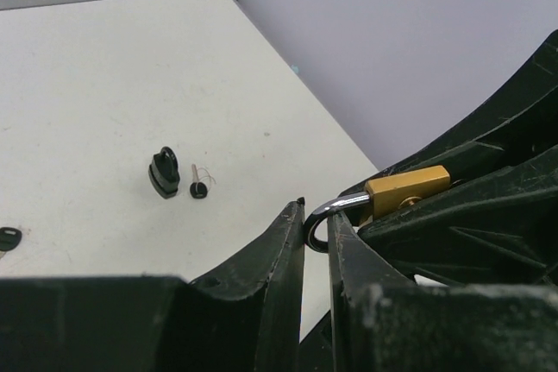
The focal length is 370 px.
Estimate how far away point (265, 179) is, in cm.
67.6
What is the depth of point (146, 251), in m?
0.516
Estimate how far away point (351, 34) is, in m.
0.795
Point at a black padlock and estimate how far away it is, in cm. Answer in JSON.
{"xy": [163, 167], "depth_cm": 54.1}
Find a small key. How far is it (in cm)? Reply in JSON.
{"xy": [8, 236], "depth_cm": 44.3}
